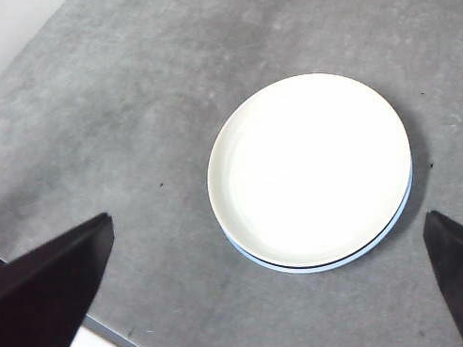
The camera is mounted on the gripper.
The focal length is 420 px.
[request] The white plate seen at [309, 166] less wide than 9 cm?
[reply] no
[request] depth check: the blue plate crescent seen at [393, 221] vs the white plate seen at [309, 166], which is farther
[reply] the white plate
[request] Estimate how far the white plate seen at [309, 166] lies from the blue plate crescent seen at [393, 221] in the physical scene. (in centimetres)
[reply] 10.6 cm
